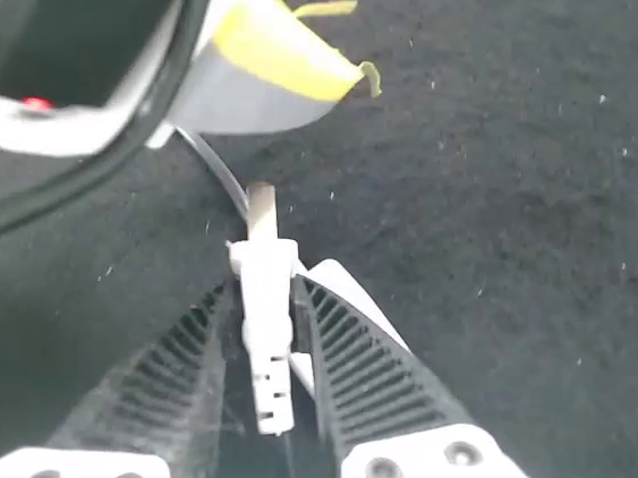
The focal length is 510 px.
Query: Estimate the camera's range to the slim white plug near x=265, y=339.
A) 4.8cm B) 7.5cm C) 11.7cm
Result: C
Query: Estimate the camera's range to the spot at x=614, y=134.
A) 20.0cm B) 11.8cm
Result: A
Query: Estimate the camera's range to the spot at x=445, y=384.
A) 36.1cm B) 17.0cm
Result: B
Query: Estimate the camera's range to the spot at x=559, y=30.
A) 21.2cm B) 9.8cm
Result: A
